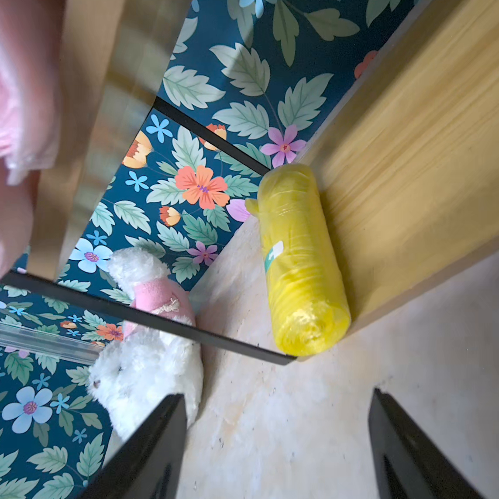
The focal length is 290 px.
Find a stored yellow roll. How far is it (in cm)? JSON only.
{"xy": [302, 268], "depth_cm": 17.1}
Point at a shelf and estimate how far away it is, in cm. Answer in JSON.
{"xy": [471, 147], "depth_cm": 15.6}
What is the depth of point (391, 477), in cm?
8.2
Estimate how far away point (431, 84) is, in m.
0.196
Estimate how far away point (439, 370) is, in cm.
13.8
